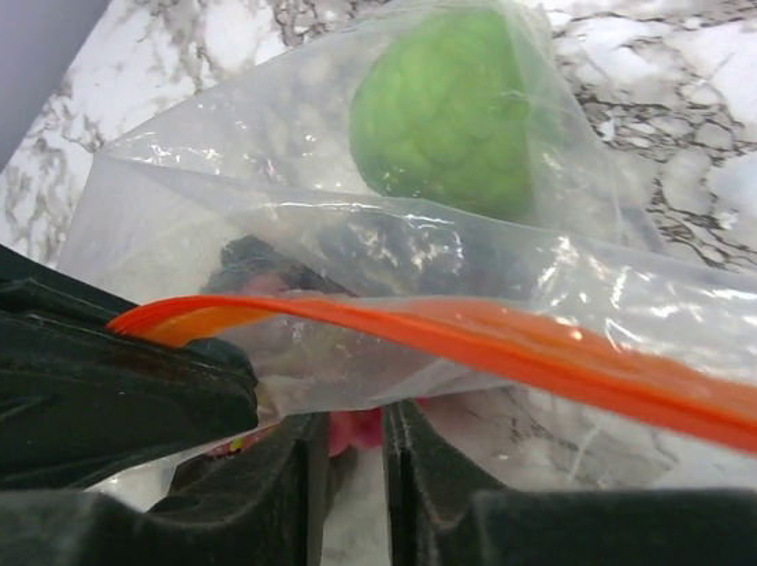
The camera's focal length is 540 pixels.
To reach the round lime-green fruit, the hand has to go right.
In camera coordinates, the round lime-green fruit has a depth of 16.8 cm.
